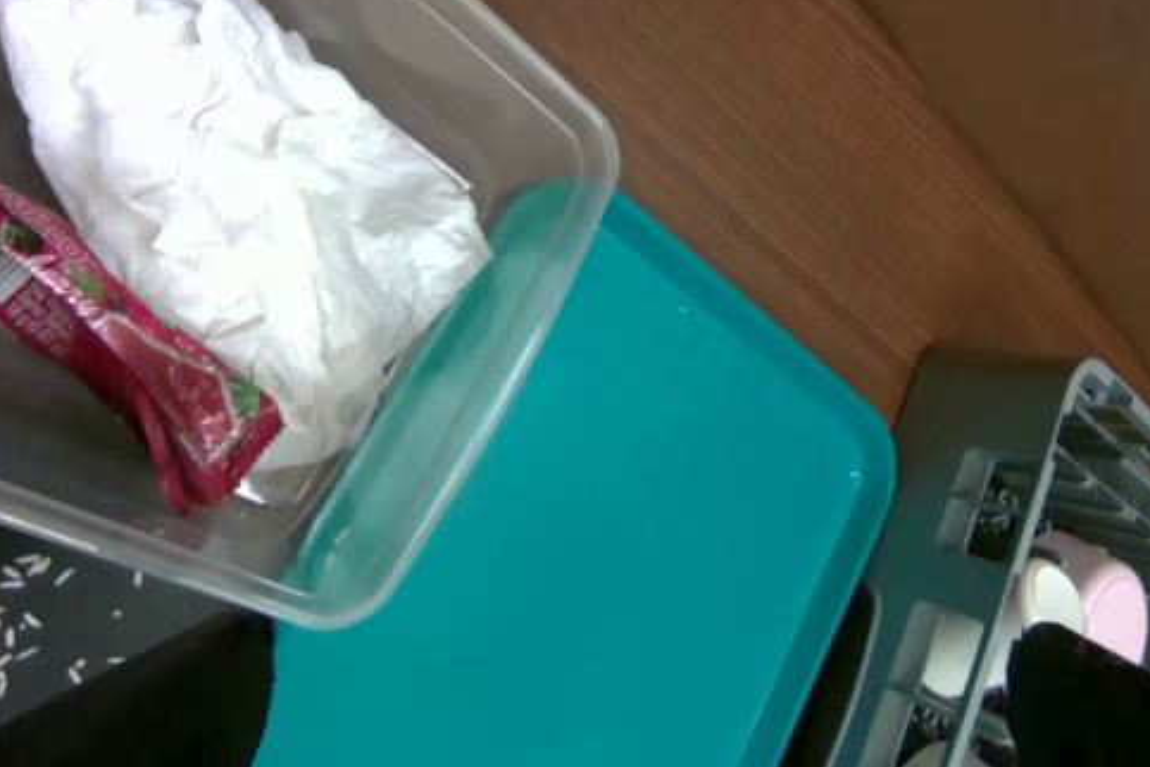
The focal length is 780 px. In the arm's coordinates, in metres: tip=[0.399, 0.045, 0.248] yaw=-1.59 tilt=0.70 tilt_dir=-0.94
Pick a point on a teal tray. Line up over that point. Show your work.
Teal tray: pixel (579, 665)
Spot straight below the gripper: (297, 437)
Gap right in the picture ≈ 0.134 m
Gap up in the picture ≈ -0.126 m
Picture right, in the arm's axes = (cos(yaw), sin(yaw)) = (cos(-1.59), sin(-1.59)) = (-0.019, -1.000)
Picture up, in the arm's axes = (-sin(yaw), cos(yaw)) = (1.000, -0.019)
Move = gap right * picture right + gap up * picture up = 0.134 * (-0.019, -1.000) + (-0.126) * (1.000, -0.019) = (-0.129, -0.132) m
Target = tip + move = (0.399, 0.045) + (-0.129, -0.132) = (0.270, -0.087) m
Length of the move = sqrt((-0.129)^2 + (-0.132)^2) = 0.185 m
Already lined up (within 0.02 m)? 0.185 >= 0.02, so no
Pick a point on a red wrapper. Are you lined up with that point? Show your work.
Red wrapper: pixel (203, 420)
Spot straight below the gripper: (297, 437)
Gap right in the picture ≈ -0.032 m
Gap up in the picture ≈ 0.010 m
Picture right, in the arm's axes = (cos(yaw), sin(yaw)) = (cos(-1.59), sin(-1.59)) = (-0.019, -1.000)
Picture up, in the arm's axes = (-sin(yaw), cos(yaw)) = (1.000, -0.019)
Move = gap right * picture right + gap up * picture up = -0.032 * (-0.019, -1.000) + 0.010 * (1.000, -0.019) = (0.011, 0.032) m
Target = tip + move = (0.399, 0.045) + (0.011, 0.032) = (0.410, 0.077) m
Length of the move = sqrt(0.011^2 + 0.032^2) = 0.034 m
Lined up (within 0.02 m)? 0.034 >= 0.02, so no
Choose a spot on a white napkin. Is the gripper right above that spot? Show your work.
White napkin: pixel (263, 206)
Spot straight below the gripper: (297, 437)
Gap right in the picture ≈ -0.012 m
Gap up in the picture ≈ 0.084 m
Picture right, in the arm's axes = (cos(yaw), sin(yaw)) = (cos(-1.59), sin(-1.59)) = (-0.019, -1.000)
Picture up, in the arm's axes = (-sin(yaw), cos(yaw)) = (1.000, -0.019)
Move = gap right * picture right + gap up * picture up = -0.012 * (-0.019, -1.000) + 0.084 * (1.000, -0.019) = (0.084, 0.010) m
Target = tip + move = (0.399, 0.045) + (0.084, 0.010) = (0.483, 0.055) m
Length of the move = sqrt(0.084^2 + 0.010^2) = 0.085 m
Lined up (within 0.02 m)? 0.085 >= 0.02, so no
